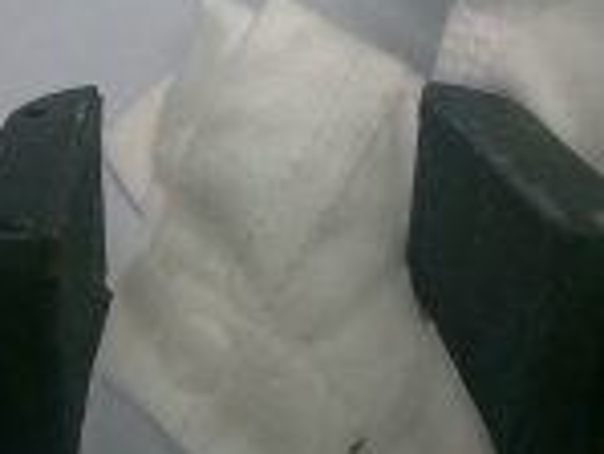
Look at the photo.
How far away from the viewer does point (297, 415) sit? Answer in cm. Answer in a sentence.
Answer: As far as I can tell, point (297, 415) is 10.3 centimeters from the camera.
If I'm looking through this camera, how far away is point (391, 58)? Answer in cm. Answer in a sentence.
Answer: Measured from the camera, point (391, 58) is 11.4 centimeters away.
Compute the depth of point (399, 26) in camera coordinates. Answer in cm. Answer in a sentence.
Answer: The distance from the camera to point (399, 26) comes out to 12.9 centimeters.
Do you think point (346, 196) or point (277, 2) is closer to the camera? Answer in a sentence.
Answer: Weighing point (346, 196) against point (277, 2) for camera distance, the nearer is point (346, 196).
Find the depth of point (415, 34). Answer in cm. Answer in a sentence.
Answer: Point (415, 34) has a depth from the camera of 12.3 centimeters.
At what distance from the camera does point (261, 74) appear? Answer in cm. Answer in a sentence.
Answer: The picture puts point (261, 74) at a depth of 12.6 centimeters.
